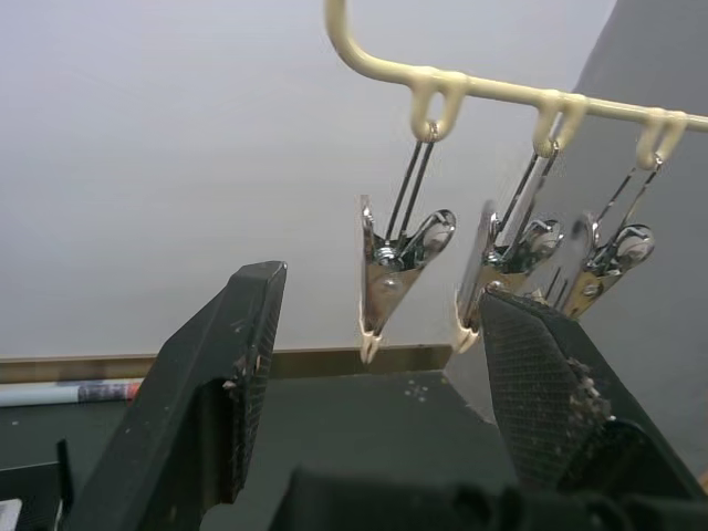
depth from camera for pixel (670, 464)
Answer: approximately 60mm
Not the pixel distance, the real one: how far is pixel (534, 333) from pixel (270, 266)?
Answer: approximately 54mm
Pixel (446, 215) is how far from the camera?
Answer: approximately 153mm
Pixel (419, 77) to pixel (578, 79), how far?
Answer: approximately 874mm
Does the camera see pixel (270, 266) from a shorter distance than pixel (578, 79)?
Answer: yes
